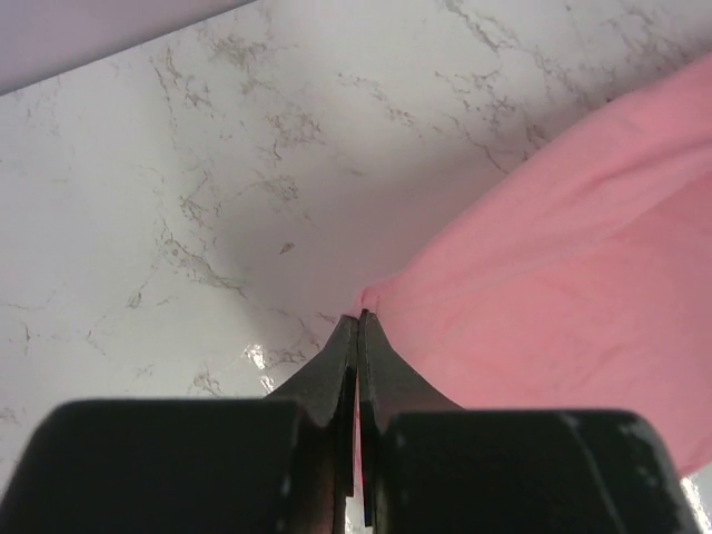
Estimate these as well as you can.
- sensor-to-pink cloth at x=556, y=268 distance (centimeters): 34
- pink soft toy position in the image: Not in the image
- the spot at pixel x=95, y=95 range from camera (centimeters): 30
